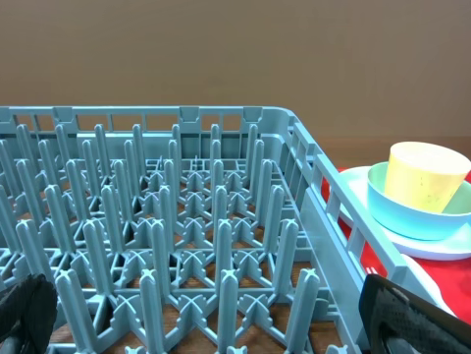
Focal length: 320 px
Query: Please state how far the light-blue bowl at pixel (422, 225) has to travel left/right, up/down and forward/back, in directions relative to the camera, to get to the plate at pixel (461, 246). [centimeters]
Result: 4.4 centimetres to the right, then 2.3 centimetres down, then 0.0 centimetres forward
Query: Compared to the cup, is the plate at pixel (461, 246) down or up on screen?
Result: down
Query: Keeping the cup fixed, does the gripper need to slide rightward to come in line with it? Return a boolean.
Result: true
